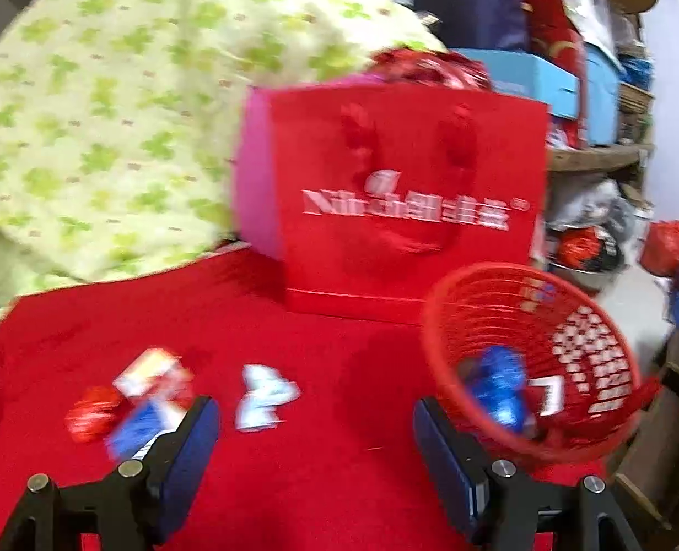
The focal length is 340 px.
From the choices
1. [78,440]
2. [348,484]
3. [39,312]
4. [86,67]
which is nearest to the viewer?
[348,484]

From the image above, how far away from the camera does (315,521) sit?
263mm

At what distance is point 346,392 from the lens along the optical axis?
406 millimetres

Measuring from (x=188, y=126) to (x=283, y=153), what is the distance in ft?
2.205

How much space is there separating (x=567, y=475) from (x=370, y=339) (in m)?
0.334

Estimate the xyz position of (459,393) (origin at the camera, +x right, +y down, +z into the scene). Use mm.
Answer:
(92, 86, 233)

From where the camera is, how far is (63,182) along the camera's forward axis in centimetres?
73.6

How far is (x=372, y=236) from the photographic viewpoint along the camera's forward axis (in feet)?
1.479

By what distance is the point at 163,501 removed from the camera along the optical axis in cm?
6.1

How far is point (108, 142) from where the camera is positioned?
79.5 centimetres

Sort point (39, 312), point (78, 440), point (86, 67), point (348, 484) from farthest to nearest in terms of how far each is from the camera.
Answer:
point (86, 67)
point (39, 312)
point (78, 440)
point (348, 484)

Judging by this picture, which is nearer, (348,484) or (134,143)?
(348,484)

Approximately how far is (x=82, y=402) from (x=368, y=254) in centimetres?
45.6

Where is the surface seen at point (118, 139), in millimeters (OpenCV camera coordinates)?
(-654, -439, 812)

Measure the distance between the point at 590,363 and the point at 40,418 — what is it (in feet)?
2.674

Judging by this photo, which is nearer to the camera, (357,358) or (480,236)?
(480,236)

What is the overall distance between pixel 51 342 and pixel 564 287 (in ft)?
2.949

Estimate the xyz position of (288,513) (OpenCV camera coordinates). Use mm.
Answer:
(-47, 234, 271)

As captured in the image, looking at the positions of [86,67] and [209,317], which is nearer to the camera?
[209,317]

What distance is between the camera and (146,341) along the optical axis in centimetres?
52.2

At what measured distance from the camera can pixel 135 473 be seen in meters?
0.064

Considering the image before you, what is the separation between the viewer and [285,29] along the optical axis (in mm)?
603

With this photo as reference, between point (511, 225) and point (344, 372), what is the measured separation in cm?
29.5
